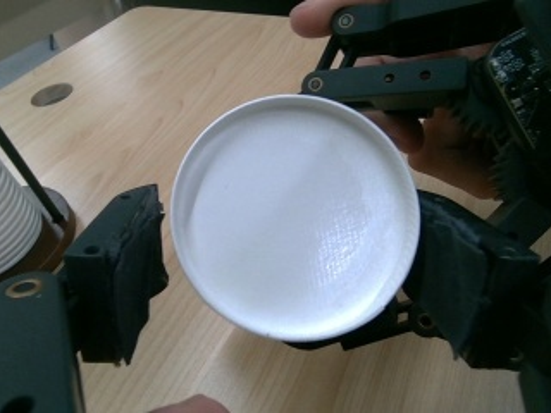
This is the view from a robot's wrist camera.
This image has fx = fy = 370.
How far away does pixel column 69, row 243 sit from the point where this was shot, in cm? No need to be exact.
25 cm.
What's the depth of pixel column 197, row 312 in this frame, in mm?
212 mm.
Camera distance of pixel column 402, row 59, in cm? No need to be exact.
14 cm.
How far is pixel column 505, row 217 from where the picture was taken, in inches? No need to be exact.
4 in.
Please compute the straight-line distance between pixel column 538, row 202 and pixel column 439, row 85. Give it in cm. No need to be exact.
4 cm.
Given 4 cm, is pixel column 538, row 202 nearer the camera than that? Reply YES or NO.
NO.
